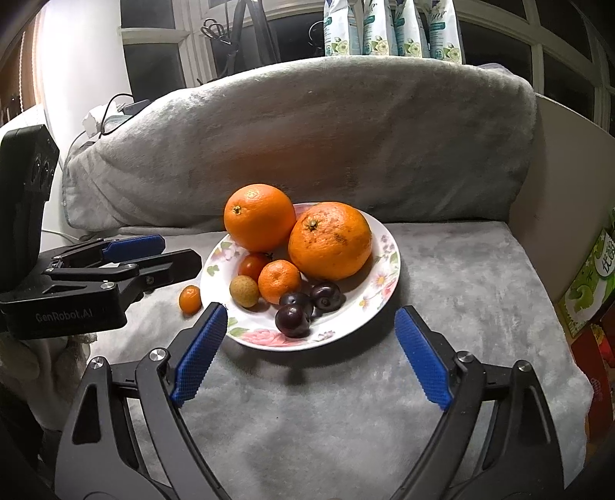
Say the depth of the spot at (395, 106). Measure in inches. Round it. 8
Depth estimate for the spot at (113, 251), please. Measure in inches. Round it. 6
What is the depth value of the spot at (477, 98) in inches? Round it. 6
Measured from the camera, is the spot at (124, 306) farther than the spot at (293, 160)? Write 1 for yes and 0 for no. 0
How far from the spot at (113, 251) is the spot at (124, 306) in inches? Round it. 4
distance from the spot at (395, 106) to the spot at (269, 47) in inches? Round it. 44
